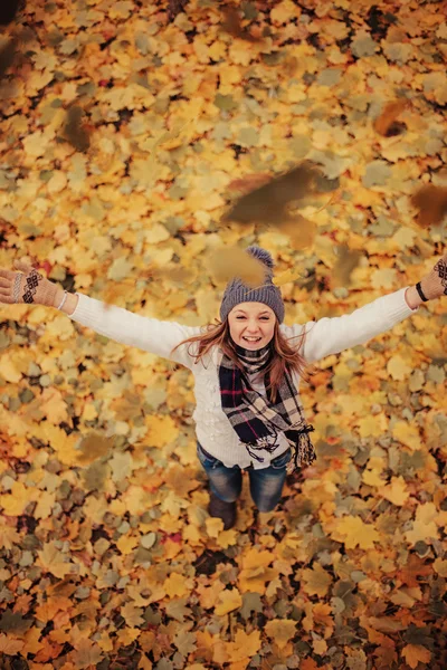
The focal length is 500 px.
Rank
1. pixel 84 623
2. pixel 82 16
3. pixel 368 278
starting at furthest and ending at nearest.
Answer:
pixel 82 16 > pixel 368 278 > pixel 84 623

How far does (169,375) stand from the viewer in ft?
9.09

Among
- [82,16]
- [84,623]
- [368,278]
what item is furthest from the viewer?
[82,16]

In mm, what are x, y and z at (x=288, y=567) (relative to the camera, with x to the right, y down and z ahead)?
(323, 1151, 2486)

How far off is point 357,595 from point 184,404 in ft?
4.14

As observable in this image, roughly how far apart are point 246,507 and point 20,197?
89.1 inches

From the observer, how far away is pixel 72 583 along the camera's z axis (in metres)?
2.45

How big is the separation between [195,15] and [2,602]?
3730mm

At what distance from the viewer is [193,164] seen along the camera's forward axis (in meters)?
3.13

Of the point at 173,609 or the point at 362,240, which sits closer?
the point at 173,609

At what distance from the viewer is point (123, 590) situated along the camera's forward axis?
8.02 ft

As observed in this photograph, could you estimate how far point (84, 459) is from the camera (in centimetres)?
264

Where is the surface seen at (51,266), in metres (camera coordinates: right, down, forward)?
(-1.00, -0.40, 2.94)

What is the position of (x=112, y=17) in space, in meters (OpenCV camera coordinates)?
(-0.76, -2.18, 3.45)

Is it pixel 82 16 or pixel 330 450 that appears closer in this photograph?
pixel 330 450

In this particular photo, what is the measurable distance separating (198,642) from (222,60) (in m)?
3.42

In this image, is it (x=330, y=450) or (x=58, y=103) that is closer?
(x=330, y=450)

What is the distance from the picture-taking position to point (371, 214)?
300 centimetres

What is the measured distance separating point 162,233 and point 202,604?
201 centimetres

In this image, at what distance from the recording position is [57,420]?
2.70m

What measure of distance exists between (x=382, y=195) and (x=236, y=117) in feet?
3.47

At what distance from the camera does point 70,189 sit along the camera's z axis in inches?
121

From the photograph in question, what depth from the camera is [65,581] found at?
245 centimetres
